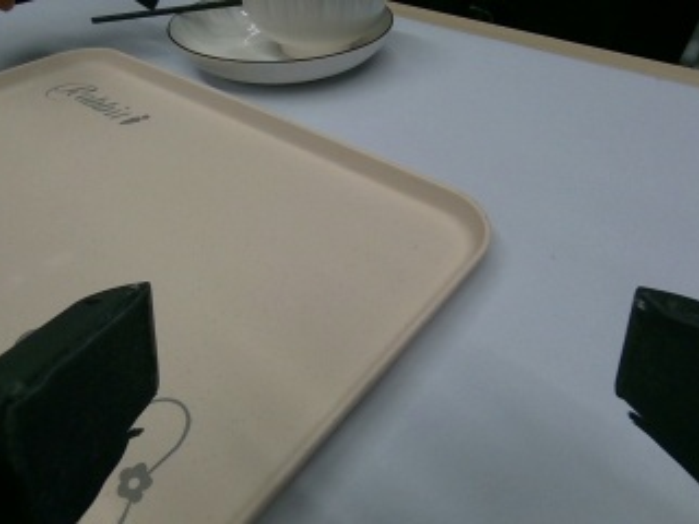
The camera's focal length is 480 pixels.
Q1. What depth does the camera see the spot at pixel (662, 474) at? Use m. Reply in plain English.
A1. The spot at pixel (662, 474) appears at a camera distance of 0.155 metres.

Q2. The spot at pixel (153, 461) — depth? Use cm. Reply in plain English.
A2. Along the camera's viewing axis, the spot at pixel (153, 461) is 15.8 centimetres out.

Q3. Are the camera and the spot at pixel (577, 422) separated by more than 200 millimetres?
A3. no

